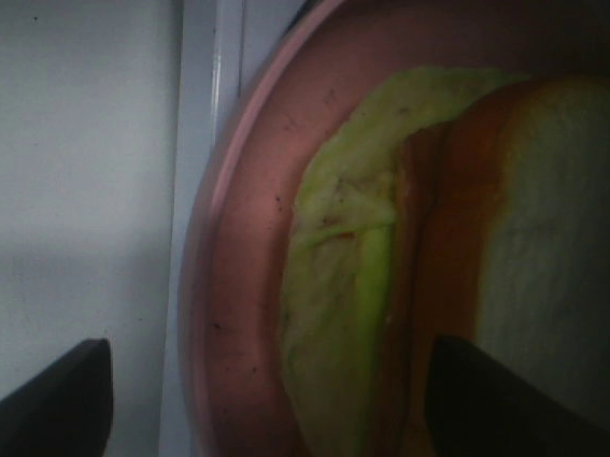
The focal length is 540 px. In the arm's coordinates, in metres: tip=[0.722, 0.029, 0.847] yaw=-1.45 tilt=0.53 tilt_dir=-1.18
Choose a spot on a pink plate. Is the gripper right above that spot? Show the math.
Pink plate: at (349, 43)
Where the gripper would land: (211, 327)
Gap right in the image ≈ 0.052 m
Gap up in the image ≈ 0.078 m
Image right, in the arm's axes = (cos(yaw), sin(yaw)) = (cos(-1.45), sin(-1.45)) = (0.121, -0.993)
Image up, in the arm's axes = (-sin(yaw), cos(yaw)) = (0.993, 0.121)
Move = gap right × image right + gap up × image up = 0.052 × (0.121, -0.993) + 0.078 × (0.993, 0.121) = (0.084, -0.042) m
Target = tip + move = (0.722, 0.029) + (0.084, -0.042) = (0.806, -0.013) m
Length of the move = √(0.084² + (-0.042)²) = 0.094 m
Lined up (within 0.02 m)? 0.094 ≥ 0.02, so no
